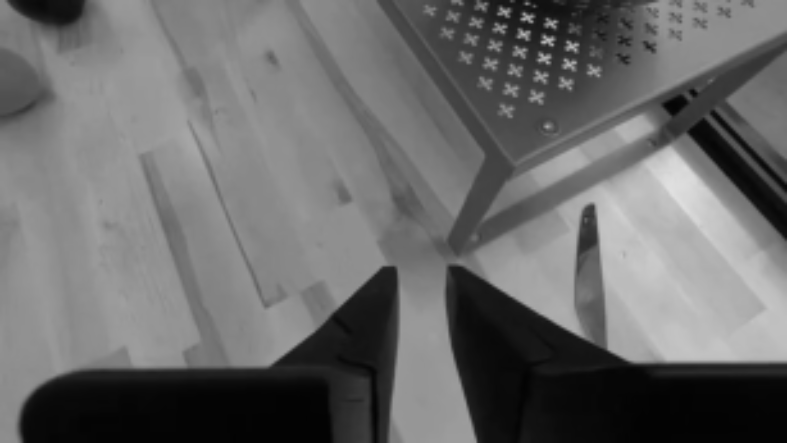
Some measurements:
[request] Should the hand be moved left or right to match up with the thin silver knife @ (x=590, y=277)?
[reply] right
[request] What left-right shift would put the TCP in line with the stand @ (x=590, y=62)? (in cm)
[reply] right: 7.8
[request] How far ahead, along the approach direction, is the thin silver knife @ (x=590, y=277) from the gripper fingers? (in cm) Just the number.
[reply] 15.3
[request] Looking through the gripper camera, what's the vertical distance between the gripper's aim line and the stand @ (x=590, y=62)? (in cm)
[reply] up: 5.9
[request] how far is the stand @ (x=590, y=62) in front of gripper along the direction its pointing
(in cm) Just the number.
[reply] 9.6
